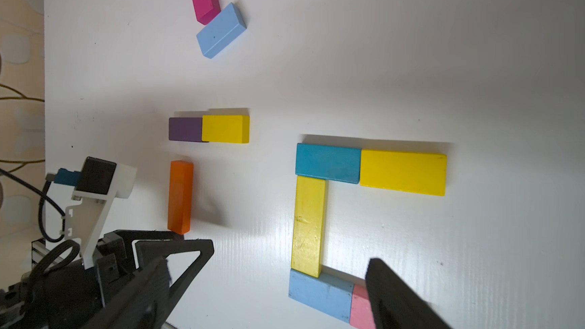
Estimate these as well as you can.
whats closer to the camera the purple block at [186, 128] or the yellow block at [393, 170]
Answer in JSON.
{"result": "yellow block"}
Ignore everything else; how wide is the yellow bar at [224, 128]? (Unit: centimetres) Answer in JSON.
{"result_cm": 3}
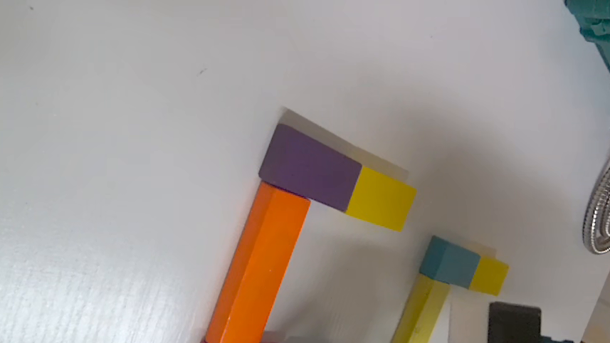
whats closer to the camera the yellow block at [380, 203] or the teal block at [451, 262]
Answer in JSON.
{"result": "yellow block"}
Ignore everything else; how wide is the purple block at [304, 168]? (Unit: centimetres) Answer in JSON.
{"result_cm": 3}
